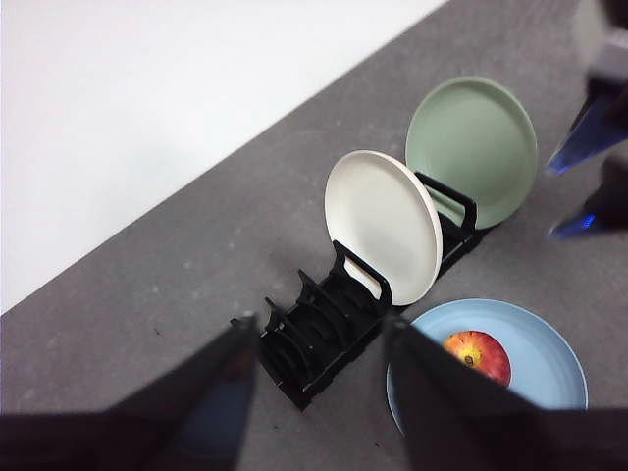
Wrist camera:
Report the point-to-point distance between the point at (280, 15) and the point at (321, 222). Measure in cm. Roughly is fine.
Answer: 39
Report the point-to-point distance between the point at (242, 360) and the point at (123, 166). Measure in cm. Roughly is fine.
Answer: 77
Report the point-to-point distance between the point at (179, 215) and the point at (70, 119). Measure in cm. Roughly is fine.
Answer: 23
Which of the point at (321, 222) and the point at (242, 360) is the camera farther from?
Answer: point at (321, 222)
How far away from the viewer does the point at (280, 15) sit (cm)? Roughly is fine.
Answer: 80
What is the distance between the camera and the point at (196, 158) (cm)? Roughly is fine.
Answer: 86
